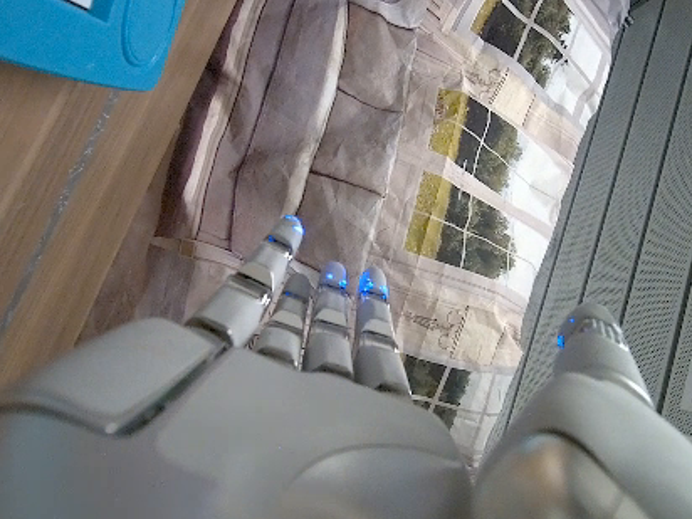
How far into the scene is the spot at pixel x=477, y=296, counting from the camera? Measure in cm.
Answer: Depth: 74.2 centimetres.
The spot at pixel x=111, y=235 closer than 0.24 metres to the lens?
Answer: No
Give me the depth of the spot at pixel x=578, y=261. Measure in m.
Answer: About 1.690 metres.
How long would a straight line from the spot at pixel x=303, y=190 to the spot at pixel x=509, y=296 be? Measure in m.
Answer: It's about 0.478 metres.
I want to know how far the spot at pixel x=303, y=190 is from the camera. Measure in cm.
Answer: That's 71.0 centimetres.
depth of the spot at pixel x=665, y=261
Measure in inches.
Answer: Roughly 52.5 inches.
